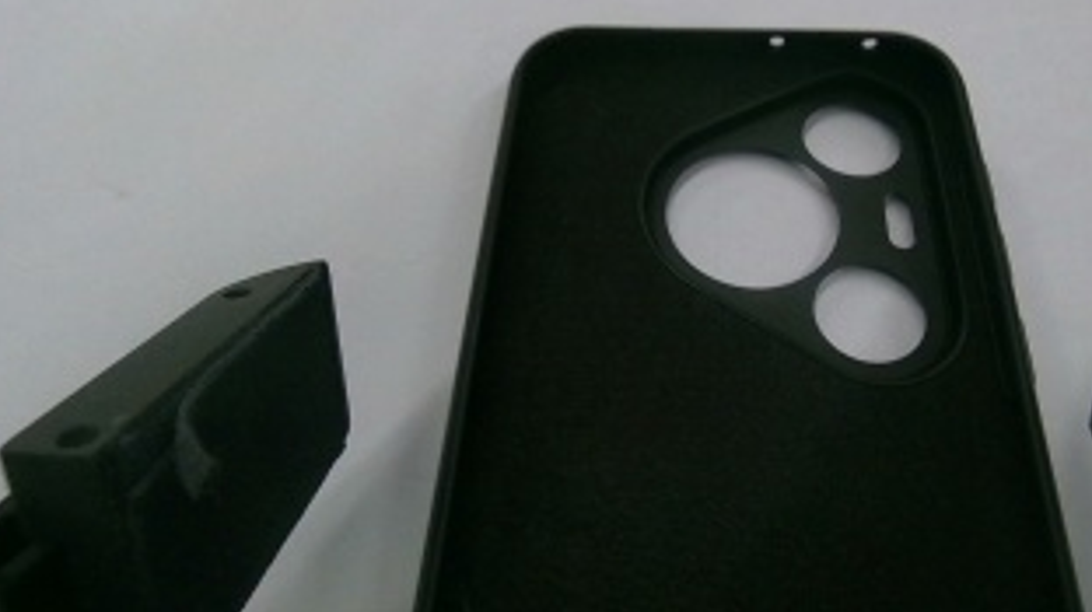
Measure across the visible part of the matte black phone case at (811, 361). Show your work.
True size ≈ 8.2 cm
Opposite edges: (463, 361), (1027, 361)
Apparent size = 1027 - 463 = 564 px
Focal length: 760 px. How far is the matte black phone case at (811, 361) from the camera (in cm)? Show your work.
Depth = focal length * true size / apparent size = 760 * 8.2 / 564 = 11.0 cm
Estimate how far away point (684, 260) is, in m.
0.124
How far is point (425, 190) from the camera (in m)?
0.134
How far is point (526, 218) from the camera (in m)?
0.126
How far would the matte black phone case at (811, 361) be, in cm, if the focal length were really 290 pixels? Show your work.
Depth = focal length * true size / apparent size = 290 * 8.2 / 564 = 4.2 cm
